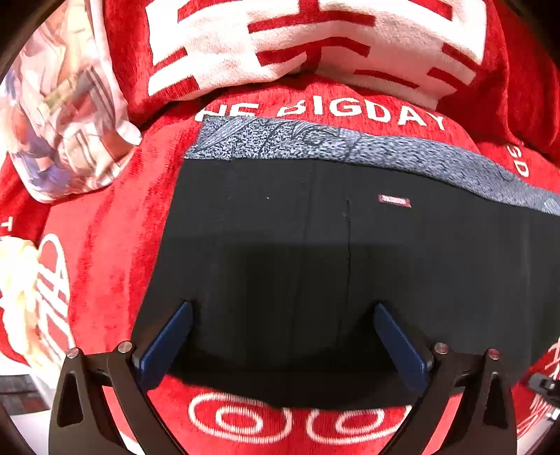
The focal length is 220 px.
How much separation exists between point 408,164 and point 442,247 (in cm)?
5.8

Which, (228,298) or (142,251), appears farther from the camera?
(142,251)

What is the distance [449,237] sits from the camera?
113mm

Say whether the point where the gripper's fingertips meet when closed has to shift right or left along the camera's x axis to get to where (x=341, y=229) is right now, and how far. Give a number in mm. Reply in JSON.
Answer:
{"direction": "right", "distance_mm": 32}

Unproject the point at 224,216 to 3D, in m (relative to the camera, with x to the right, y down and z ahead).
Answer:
(-0.033, -0.013, 0.122)

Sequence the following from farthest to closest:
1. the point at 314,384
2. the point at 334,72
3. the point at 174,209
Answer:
the point at 334,72, the point at 174,209, the point at 314,384

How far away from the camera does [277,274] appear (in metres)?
0.11

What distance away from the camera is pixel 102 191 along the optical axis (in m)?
0.19

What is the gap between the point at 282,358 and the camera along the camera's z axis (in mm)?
104

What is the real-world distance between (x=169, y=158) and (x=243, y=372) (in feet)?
0.59

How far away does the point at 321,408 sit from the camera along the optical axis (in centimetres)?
9.8

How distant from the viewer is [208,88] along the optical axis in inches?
6.60

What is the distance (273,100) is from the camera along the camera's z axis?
0.18m

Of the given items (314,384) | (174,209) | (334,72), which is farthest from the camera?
(334,72)

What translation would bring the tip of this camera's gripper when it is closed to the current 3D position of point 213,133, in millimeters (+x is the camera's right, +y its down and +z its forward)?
(-49, -110, 7)

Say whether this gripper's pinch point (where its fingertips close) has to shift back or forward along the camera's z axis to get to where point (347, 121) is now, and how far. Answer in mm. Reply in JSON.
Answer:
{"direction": "forward", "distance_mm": 43}

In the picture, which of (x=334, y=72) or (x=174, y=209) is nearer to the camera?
(x=174, y=209)

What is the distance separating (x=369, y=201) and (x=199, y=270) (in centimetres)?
10.6

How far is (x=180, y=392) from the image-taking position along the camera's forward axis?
0.12 m

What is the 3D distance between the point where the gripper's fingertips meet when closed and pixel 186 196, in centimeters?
8.9

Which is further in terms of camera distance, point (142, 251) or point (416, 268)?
point (142, 251)

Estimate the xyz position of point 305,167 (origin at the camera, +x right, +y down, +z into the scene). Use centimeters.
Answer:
(1.4, -4.2, 12.2)

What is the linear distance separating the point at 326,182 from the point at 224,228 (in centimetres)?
6.4

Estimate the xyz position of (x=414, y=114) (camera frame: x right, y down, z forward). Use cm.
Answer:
(14.2, -13.2, 17.1)

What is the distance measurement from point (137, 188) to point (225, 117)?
0.11 metres

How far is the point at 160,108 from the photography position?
0.615ft
